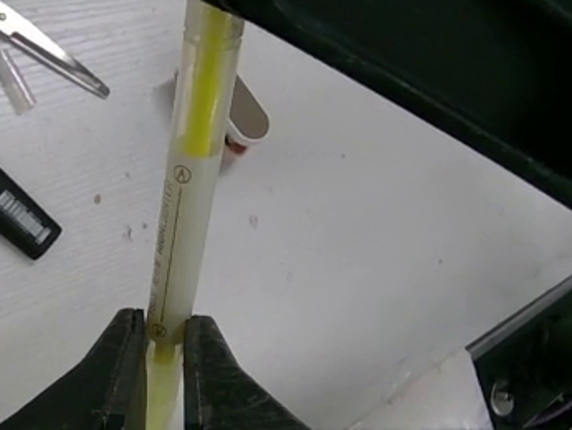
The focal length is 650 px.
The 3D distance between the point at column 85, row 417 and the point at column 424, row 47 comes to seventy-five millimetres.
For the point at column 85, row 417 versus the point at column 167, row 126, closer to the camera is the point at column 85, row 417.
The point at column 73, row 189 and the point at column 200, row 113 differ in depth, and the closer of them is the point at column 200, row 113.
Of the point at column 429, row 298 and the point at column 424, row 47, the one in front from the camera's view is the point at column 424, row 47.
